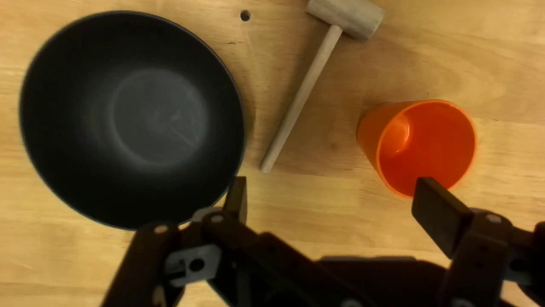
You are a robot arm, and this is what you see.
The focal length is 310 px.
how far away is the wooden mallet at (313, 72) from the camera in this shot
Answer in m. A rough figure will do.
It's 0.29m away.
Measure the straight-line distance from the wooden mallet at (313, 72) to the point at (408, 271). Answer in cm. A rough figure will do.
They're about 23cm apart.
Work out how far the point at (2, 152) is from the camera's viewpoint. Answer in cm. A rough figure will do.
Its depth is about 31cm.
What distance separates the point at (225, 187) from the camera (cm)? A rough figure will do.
About 27cm.
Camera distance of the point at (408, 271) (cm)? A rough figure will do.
9cm from the camera.
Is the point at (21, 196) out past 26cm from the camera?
Yes
